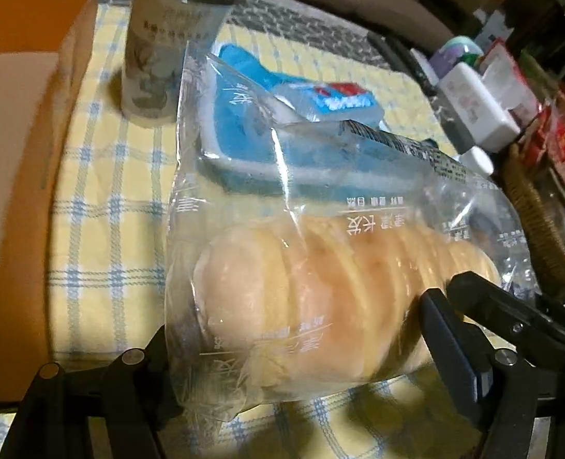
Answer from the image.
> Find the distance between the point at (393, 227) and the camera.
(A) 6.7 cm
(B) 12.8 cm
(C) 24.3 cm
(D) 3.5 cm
(B)
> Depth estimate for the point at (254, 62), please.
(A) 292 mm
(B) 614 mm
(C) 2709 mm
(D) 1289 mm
(A)
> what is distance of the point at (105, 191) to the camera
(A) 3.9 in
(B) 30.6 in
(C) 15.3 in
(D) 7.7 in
(D)
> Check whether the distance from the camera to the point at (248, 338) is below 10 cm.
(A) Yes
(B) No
(A)
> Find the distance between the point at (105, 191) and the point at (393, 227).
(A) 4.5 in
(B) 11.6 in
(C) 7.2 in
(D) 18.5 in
(C)
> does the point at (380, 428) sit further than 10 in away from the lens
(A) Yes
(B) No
(B)
